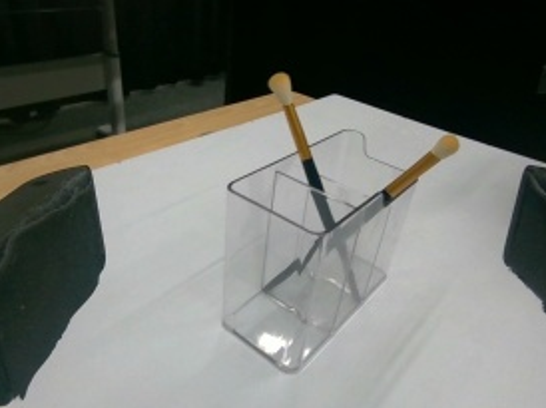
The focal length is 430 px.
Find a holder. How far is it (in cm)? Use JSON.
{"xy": [291, 309], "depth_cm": 23.1}
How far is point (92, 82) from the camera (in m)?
1.809
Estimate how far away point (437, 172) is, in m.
0.509
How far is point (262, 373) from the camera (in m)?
0.251
